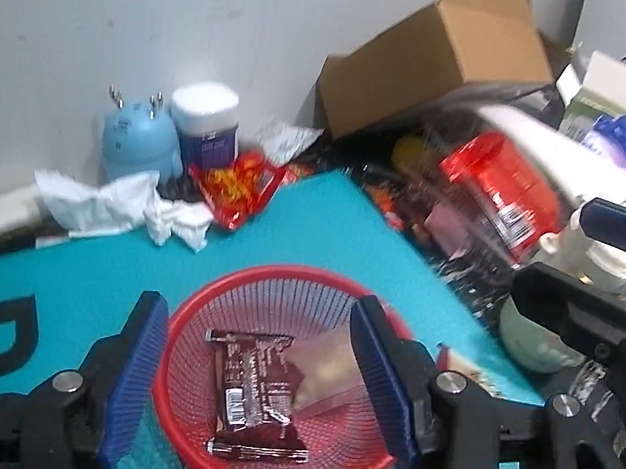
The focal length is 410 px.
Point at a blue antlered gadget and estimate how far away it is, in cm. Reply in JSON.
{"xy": [138, 141], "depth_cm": 39.8}
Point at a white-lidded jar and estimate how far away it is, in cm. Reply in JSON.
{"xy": [206, 127], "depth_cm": 43.5}
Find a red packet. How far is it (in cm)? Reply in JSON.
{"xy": [501, 185], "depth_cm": 38.4}
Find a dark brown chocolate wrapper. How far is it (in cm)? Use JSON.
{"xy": [253, 397], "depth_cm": 25.8}
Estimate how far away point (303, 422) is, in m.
0.269
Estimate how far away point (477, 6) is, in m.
0.373
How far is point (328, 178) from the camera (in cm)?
48.3
